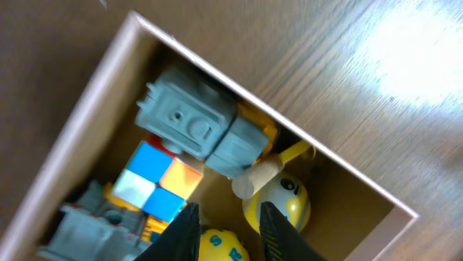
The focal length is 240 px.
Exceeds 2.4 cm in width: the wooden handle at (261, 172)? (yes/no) No
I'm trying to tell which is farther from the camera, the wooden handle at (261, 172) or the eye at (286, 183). The more distant is the eye.
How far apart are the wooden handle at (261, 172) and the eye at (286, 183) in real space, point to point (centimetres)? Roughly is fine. roughly 5 cm
